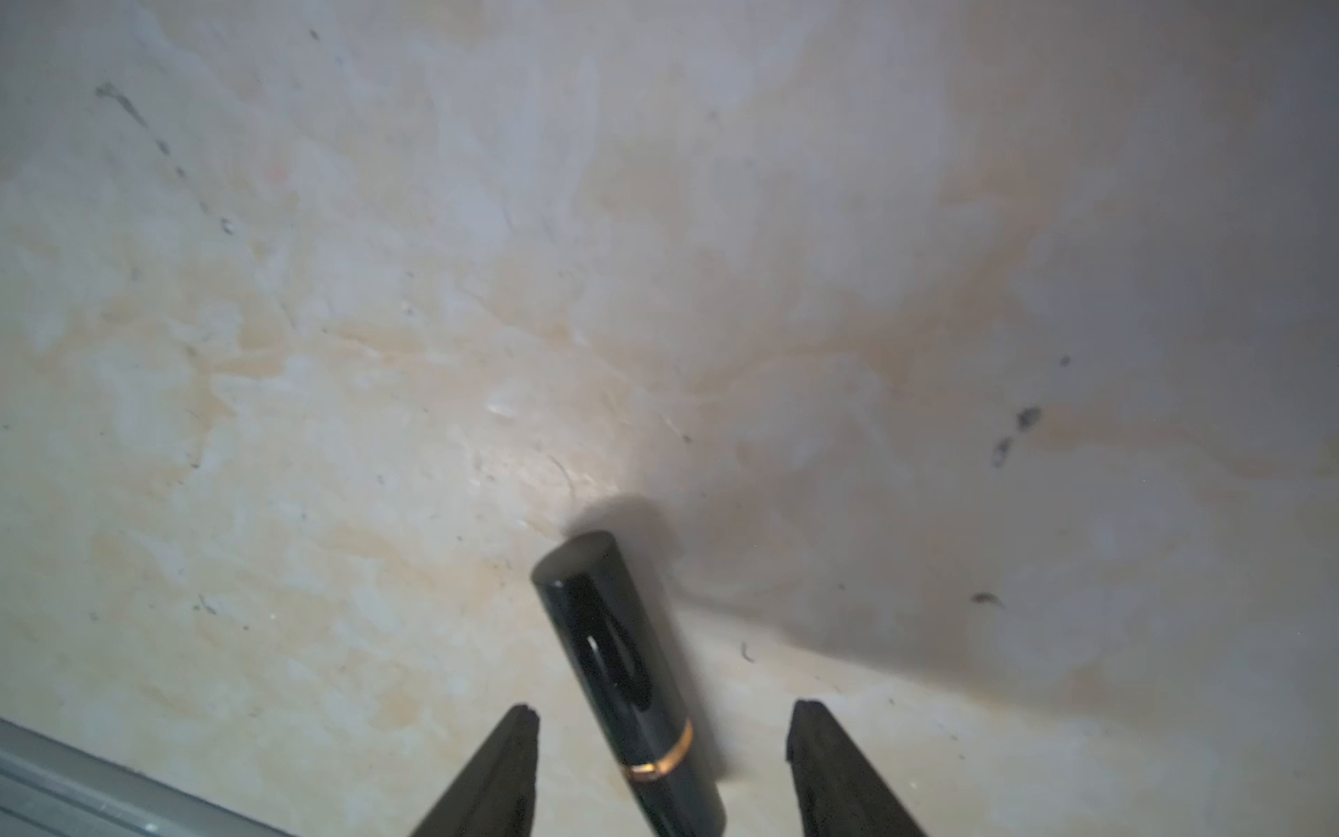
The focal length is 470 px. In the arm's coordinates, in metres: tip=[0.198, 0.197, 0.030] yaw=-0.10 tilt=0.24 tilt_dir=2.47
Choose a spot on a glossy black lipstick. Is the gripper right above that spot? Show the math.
Glossy black lipstick: pixel (623, 666)
Where the gripper would land: (675, 673)
Error right in the image: about -0.010 m
Error up in the image: about 0.006 m
Image right, in the arm's axes = (cos(yaw), sin(yaw)) = (cos(-0.10), sin(-0.10)) = (0.995, -0.100)
Image up, in the arm's axes = (-sin(yaw), cos(yaw)) = (0.100, 0.995)
Move = error right * image right + error up * image up = -0.010 * (0.995, -0.100) + 0.006 * (0.100, 0.995) = (-0.009, 0.007) m
New position = tip + move = (0.198, 0.197) + (-0.009, 0.007) = (0.189, 0.204) m
Distance to move = sqrt((-0.009)^2 + 0.007^2) = 0.011 m
Lined up (within 0.02 m)? 0.011 < 0.02, so yes
